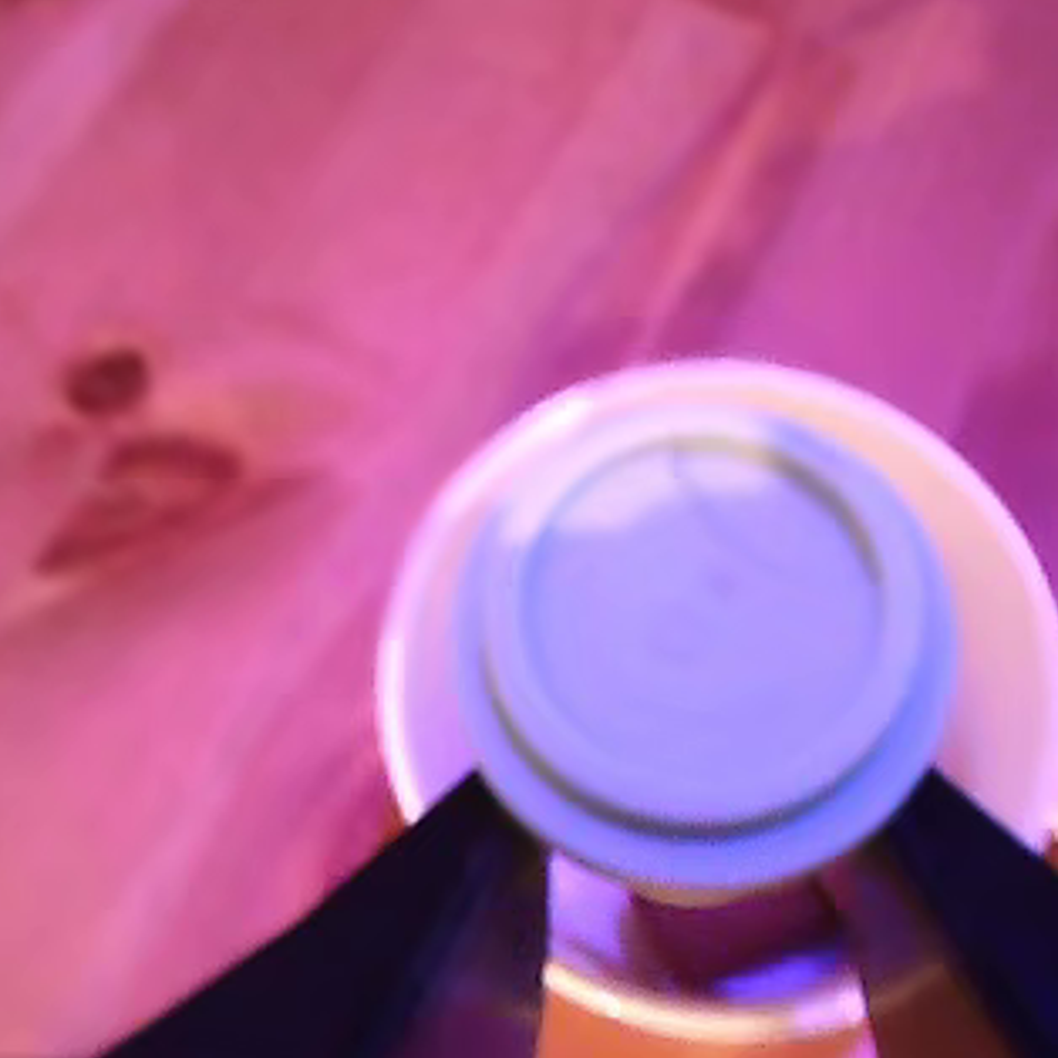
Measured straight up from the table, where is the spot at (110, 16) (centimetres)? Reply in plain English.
Relative to the table, the height of the spot at (110, 16) is 0.0 cm.

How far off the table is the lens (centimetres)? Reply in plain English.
The camera is 25.5 cm above the table.

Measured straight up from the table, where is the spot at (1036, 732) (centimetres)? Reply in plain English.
Measured up from the table, the spot at (1036, 732) is at 7.7 cm.

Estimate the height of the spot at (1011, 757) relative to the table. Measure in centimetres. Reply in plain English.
Measured up from the table, the spot at (1011, 757) is at 7.2 cm.

